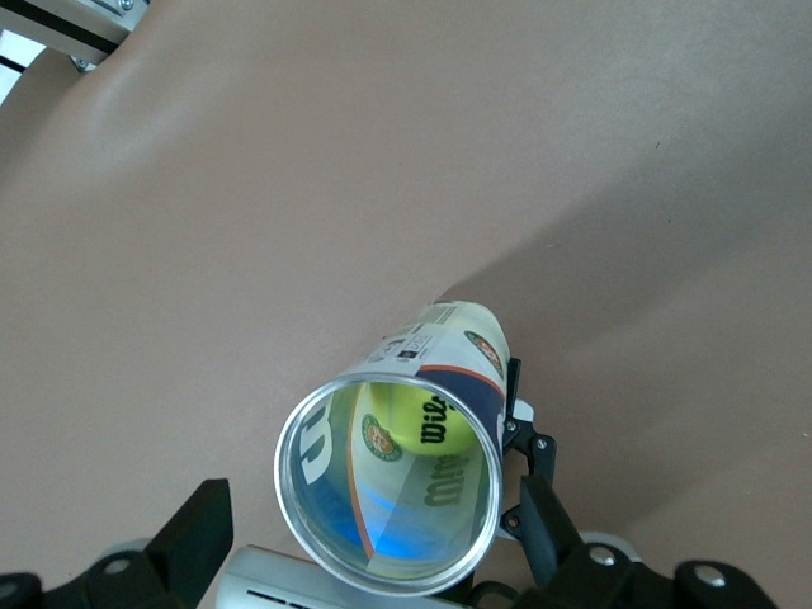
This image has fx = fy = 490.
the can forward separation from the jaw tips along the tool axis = 4.5cm.
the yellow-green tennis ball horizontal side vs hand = Right.
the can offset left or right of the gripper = Right by 0.2cm.
